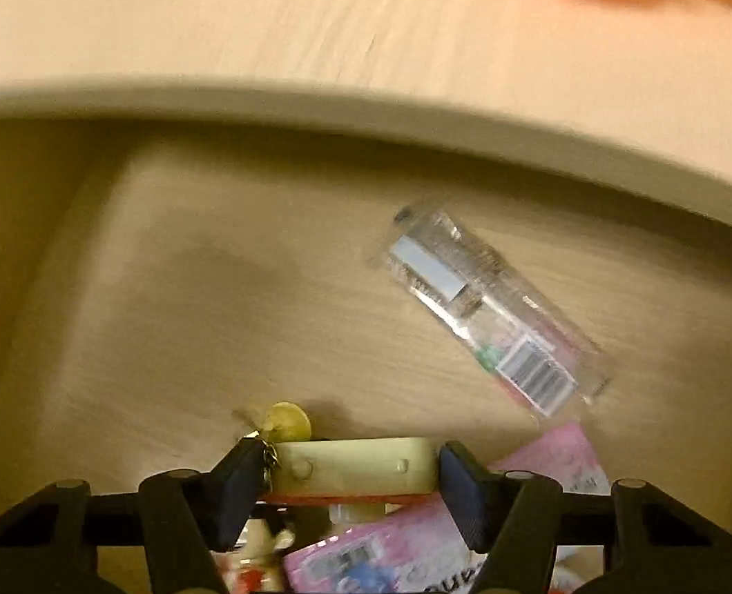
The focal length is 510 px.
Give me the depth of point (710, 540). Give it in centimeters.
6 centimetres
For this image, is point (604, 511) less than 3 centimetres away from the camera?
No
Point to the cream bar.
(354, 465)
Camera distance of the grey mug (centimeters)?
No grey mug visible
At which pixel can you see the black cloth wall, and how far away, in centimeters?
Black cloth wall not visible
